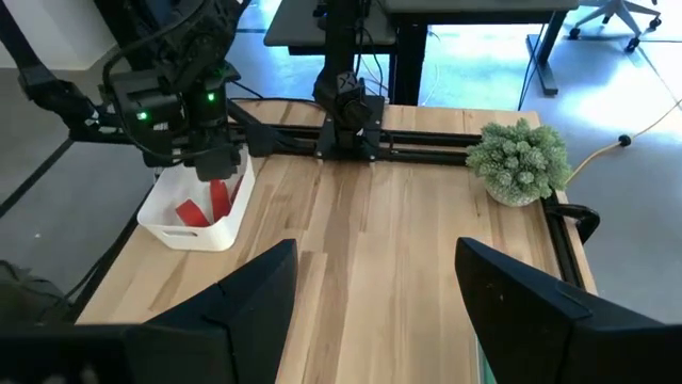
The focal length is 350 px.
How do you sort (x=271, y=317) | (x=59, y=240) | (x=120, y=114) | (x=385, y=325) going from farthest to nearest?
(x=59, y=240), (x=385, y=325), (x=120, y=114), (x=271, y=317)

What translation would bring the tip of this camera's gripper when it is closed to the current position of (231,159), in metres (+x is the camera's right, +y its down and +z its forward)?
(-0.169, -0.064, 0.362)

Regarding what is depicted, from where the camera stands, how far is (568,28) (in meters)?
2.660

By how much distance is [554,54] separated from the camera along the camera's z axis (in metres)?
2.456

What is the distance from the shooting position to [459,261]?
0.103 meters

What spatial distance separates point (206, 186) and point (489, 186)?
0.506 metres

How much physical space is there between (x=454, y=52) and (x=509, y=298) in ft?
9.112

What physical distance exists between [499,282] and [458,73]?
252.7 centimetres

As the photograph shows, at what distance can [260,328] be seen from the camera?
0.243ft

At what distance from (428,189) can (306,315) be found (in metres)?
0.313

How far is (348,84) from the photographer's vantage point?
574mm

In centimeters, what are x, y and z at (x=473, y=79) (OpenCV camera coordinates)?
(83.5, -75.5, 229.9)

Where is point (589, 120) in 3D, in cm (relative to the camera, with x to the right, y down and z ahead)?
(140.0, -42.3, 199.0)

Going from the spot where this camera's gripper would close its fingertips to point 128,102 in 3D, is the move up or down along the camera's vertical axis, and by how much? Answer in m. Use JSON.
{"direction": "up", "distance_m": 0.117}

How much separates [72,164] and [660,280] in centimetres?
297.2

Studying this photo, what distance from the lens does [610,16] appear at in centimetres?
264.1

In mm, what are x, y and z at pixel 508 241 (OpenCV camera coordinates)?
(263, 80, 565)

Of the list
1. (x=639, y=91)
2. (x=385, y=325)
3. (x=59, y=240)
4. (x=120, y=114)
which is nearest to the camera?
(x=120, y=114)

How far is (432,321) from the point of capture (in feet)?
1.607

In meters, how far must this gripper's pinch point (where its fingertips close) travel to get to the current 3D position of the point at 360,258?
0.458

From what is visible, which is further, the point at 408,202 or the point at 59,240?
the point at 59,240

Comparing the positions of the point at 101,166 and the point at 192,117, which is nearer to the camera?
the point at 192,117

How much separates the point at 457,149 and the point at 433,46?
7.241 feet

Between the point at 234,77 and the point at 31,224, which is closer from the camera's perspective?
the point at 234,77

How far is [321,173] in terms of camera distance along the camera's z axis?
26.94 inches

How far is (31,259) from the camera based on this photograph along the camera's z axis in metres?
1.608

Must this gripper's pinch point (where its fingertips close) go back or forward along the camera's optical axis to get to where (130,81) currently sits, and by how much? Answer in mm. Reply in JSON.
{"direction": "forward", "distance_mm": 269}
